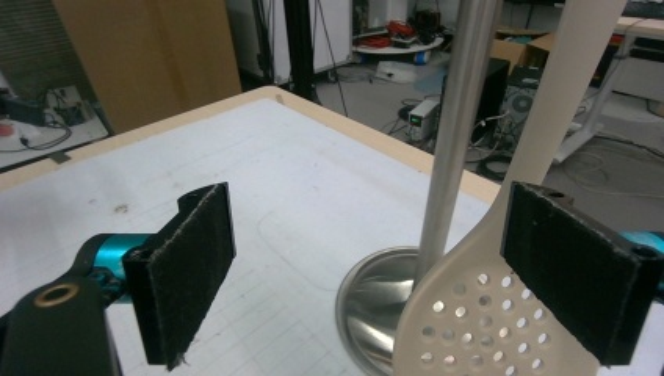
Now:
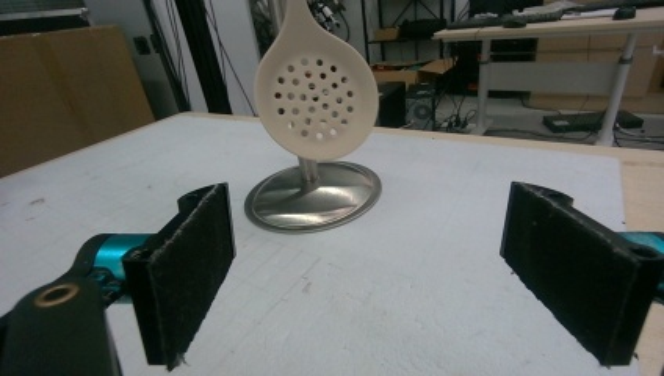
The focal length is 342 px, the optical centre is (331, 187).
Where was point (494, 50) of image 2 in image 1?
[638, 44]
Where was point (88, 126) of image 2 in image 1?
[172, 56]
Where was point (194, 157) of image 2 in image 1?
[280, 184]
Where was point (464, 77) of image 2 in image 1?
hidden
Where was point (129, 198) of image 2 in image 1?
hidden
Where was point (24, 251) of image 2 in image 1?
hidden
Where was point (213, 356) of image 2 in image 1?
out of view
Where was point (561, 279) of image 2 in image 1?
on the gripper
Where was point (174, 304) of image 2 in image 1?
on the gripper
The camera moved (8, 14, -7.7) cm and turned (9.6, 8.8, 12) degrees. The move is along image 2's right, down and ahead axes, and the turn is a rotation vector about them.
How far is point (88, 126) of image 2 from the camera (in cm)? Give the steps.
Match in image 1: (172, 56)
Lens distortion: small
Without the rotation = (172, 56) rotated by (-9.6, -8.8, -12) degrees = (92, 152)
Disparity in y = 152 - 126 = 26 px
Pixels from centre = 152 - 187 = -35 px
Depth = (focal length · move down - pixels from centre · move ahead) / disparity = (342 · 14 - (-35) · (-7.7)) / 26 = (4788 - 269.5) / 26 = 4518.5 / 26 = 173.8 cm
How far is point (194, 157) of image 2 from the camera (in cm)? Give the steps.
Match in image 1: (280, 184)
Lens distortion: small
Without the rotation = (280, 184) rotated by (-9.6, -8.8, -12) degrees = (230, 259)
Disparity in y = 259 - 157 = 102 px
Pixels from centre = 259 - 187 = 72 px
Depth = (focal length · move down - pixels from centre · move ahead) / disparity = (342 · 14 - 72 · (-7.7)) / 102 = (4788 - (-554.4)) / 102 = 5342.4 / 102 = 52.4 cm
